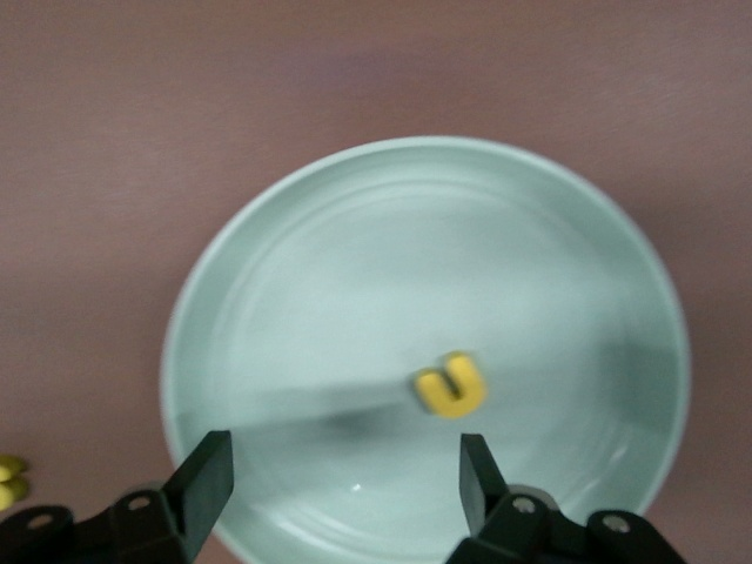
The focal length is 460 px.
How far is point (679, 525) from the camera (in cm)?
21.2
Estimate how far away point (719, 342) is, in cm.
19.4
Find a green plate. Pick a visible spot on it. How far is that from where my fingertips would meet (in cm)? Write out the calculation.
Where the fingertips would meet: at (348, 449), depth ≈ 16.4 cm
Green plate: at (354, 260), depth ≈ 18.2 cm
Forward = object depth − fingertip depth = 18.2 − 16.4 = 1.8 cm
Right of the fingertips ≈ 0.1 cm
Down from the fingertips ≈ -6.9 cm
Distance = √(forward² + right² + down²) = √(1.8² + 0.1² + (-6.9)²) = 7.1 cm
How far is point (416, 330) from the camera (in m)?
0.188
